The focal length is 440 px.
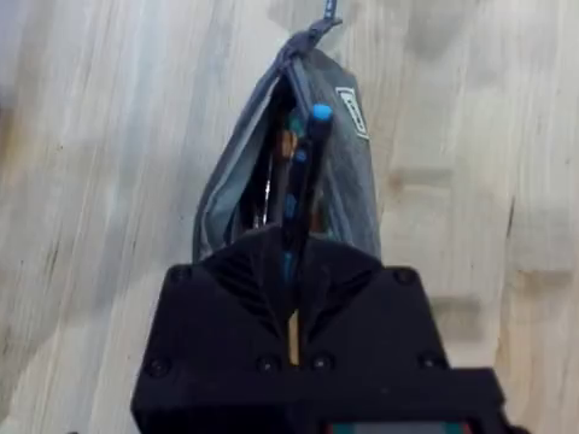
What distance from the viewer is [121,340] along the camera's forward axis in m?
0.334

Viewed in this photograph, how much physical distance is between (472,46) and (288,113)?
0.534ft

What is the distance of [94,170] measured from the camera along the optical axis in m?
0.347

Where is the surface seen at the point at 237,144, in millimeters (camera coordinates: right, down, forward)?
(-29, -41, 245)

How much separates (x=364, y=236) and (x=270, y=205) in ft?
0.265

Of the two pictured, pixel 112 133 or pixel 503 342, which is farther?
pixel 112 133

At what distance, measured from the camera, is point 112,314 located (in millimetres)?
336

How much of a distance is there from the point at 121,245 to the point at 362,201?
19.7 centimetres

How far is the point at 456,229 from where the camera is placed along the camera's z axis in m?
0.320

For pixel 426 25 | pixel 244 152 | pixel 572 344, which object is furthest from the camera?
pixel 426 25

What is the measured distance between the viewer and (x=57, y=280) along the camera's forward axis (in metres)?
0.342

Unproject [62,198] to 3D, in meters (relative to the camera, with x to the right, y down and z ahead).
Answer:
(-0.179, -0.015, 0.347)

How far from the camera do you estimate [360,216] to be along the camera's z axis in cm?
24.2

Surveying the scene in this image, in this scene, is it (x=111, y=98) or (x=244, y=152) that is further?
(x=111, y=98)

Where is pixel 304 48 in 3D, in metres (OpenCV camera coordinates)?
(0.009, -0.096, 0.250)

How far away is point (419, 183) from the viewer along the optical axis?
1.066 feet

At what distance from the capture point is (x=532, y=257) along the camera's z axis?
314mm

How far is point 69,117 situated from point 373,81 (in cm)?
24.2

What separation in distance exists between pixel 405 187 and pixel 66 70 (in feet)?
0.935

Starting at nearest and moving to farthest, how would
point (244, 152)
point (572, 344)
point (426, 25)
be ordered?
point (244, 152)
point (572, 344)
point (426, 25)

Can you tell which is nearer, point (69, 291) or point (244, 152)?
point (244, 152)

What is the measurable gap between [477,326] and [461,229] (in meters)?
0.069

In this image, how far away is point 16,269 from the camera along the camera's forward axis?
0.346 meters
